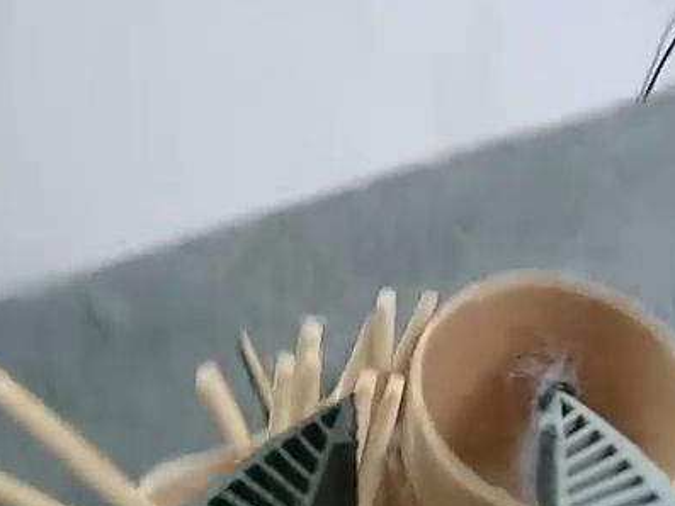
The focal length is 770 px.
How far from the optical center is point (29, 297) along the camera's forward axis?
1.571 ft

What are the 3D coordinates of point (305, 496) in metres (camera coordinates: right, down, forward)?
(-0.005, 0.035, 0.108)

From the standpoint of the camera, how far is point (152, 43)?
0.43 metres

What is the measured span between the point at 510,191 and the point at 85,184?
290mm

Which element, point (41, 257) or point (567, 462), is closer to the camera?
point (567, 462)

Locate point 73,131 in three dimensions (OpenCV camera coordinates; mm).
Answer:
(-142, -65, 434)

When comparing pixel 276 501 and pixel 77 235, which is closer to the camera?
pixel 276 501

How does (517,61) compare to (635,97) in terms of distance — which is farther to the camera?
(635,97)

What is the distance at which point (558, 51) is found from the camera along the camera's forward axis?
0.59m

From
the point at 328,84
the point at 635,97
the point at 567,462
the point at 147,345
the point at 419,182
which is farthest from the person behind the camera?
the point at 635,97

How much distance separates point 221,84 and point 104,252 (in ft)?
0.42

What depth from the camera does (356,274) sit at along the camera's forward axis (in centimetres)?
49.4

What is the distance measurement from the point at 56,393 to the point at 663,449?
33.2 centimetres

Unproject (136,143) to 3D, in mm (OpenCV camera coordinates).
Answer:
(-115, -63, 457)

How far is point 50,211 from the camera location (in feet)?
1.50

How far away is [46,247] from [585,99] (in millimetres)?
432

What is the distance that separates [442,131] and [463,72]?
1.87 inches

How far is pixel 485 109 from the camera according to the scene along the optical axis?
585 mm

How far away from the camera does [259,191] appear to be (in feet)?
1.72

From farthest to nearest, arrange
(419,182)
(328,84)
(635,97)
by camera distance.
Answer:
1. (635,97)
2. (419,182)
3. (328,84)

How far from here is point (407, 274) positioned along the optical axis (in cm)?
49.4

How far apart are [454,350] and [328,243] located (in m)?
0.30

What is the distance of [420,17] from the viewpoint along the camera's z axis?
50.3 cm
